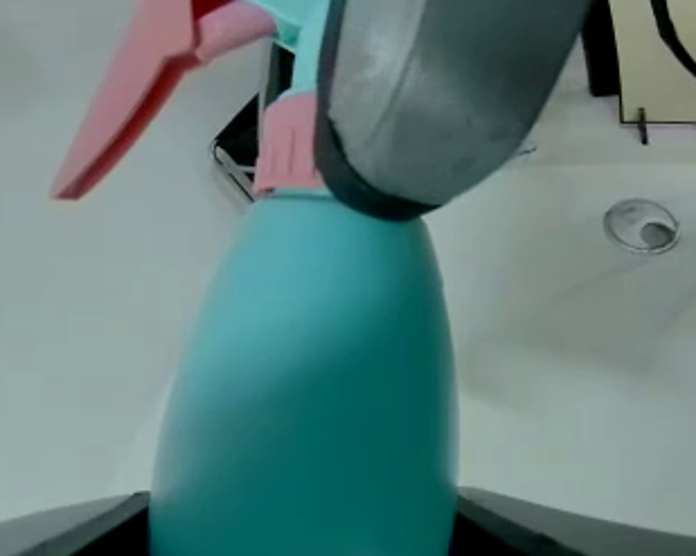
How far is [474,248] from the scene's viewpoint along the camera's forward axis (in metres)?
0.34

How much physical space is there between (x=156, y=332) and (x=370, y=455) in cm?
119.7

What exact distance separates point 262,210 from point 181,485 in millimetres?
57

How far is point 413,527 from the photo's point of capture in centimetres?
5.7

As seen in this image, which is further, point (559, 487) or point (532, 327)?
point (532, 327)

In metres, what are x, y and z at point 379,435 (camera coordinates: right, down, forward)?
(0.006, 0.028, 0.057)

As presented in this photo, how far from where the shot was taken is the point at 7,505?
1.879 feet

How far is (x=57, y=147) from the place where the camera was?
776 mm

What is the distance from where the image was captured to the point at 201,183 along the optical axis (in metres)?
1.18

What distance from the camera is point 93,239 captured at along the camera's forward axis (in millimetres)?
875

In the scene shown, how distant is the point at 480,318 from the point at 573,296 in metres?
0.08

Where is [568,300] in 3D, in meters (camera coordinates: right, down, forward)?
(0.178, 0.014, 0.256)

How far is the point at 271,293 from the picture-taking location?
5.9 centimetres

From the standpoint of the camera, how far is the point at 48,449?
2.344 ft

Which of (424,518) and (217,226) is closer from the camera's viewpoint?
(424,518)

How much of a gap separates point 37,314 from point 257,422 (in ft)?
3.62

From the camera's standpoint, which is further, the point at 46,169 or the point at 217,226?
the point at 217,226

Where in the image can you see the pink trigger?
(140, 102)
